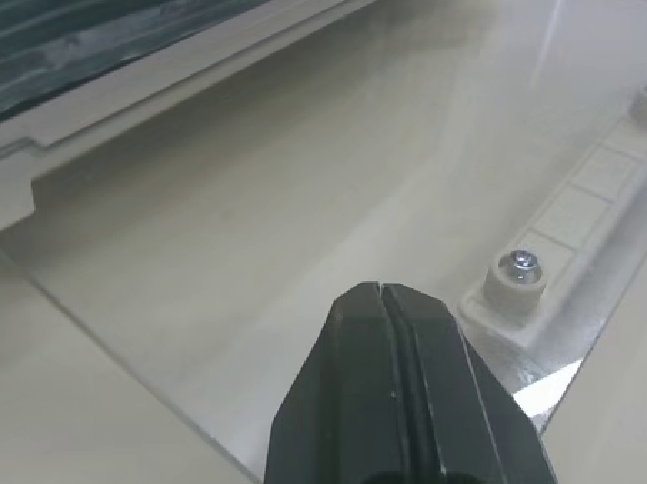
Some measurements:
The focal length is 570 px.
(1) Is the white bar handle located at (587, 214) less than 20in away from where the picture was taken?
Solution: Yes.
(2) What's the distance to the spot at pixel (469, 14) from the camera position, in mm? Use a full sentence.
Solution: From the viewpoint of this photo, the spot at pixel (469, 14) is 272mm away.
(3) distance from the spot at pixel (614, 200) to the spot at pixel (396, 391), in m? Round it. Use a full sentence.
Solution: As the crow flies, the spot at pixel (614, 200) to the spot at pixel (396, 391) is 0.13m.
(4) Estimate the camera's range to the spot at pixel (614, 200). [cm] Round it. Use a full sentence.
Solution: The spot at pixel (614, 200) lies at roughly 16cm from the camera.
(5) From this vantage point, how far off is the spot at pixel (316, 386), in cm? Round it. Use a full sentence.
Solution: In camera coordinates, the spot at pixel (316, 386) has a depth of 7cm.
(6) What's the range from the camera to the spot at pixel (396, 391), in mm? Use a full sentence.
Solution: The distance between the lens and the spot at pixel (396, 391) is 64mm.
